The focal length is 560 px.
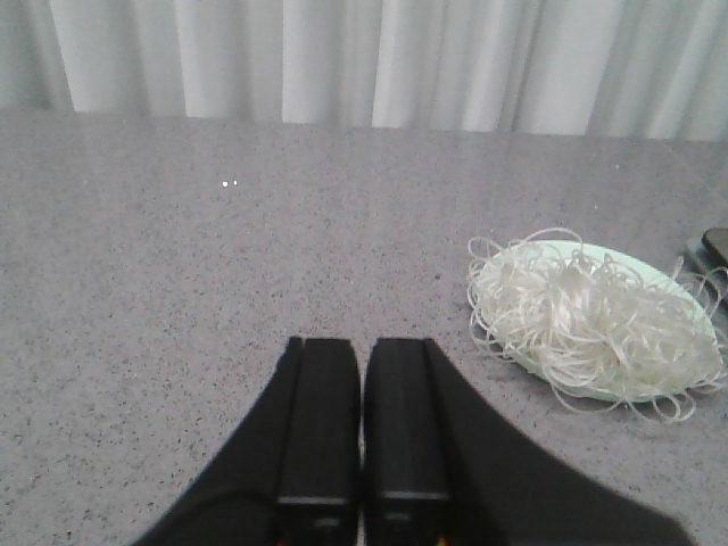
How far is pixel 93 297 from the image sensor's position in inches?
18.36

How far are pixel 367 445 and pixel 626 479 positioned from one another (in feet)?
1.089

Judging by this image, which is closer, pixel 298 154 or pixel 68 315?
pixel 68 315

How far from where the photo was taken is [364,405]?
0.334 ft

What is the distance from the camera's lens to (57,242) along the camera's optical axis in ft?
1.723

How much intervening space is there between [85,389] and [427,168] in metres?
0.448

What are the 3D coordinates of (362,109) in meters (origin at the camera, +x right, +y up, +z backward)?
(-0.004, 0.196, -0.793)

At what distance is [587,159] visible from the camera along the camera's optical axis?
0.732 meters

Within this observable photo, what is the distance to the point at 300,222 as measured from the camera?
0.574 metres

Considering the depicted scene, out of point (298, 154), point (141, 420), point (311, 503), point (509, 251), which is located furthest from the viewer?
point (298, 154)

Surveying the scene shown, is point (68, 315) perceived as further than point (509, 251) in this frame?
No

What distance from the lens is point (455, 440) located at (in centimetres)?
8.0

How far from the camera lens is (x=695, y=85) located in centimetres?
76.9

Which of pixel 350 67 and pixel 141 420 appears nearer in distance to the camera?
pixel 141 420

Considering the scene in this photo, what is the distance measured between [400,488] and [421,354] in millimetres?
37

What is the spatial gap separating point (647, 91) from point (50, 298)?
77.7 centimetres

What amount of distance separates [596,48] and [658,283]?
378 mm

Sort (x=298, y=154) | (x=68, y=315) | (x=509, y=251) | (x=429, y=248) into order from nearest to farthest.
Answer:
(x=68, y=315)
(x=509, y=251)
(x=429, y=248)
(x=298, y=154)

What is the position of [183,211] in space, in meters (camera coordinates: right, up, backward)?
(-0.188, 0.038, -0.581)

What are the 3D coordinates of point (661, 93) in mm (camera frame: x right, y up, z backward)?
(409, 212, -777)

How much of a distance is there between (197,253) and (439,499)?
0.477 metres

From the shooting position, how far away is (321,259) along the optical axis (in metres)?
0.524

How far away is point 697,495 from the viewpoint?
34.5 centimetres
